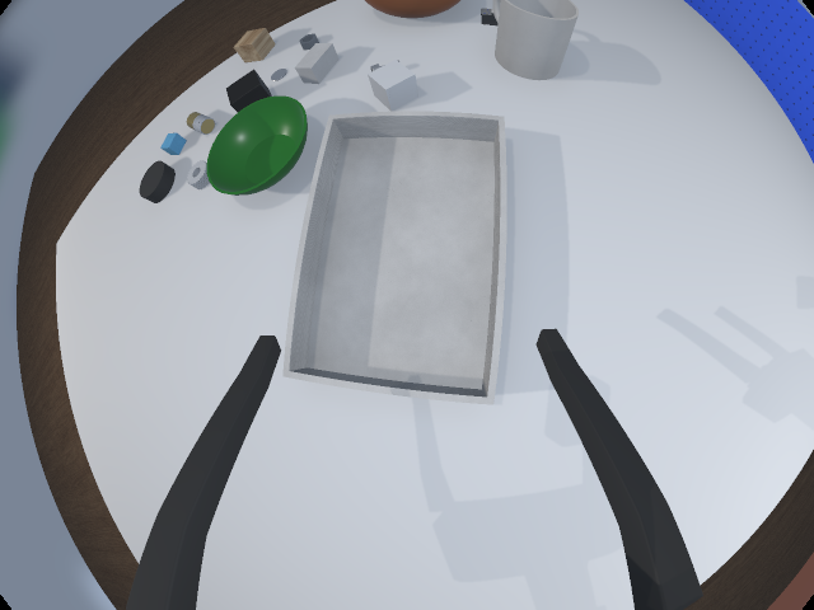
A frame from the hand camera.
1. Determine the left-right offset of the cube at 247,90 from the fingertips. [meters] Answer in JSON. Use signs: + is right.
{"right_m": -0.192}
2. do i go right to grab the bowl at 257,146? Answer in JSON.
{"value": false}
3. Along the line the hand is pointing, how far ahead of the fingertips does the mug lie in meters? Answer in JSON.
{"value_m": 0.264}
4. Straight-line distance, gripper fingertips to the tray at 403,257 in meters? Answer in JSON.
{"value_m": 0.169}
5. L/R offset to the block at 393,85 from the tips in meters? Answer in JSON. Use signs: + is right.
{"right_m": -0.011}
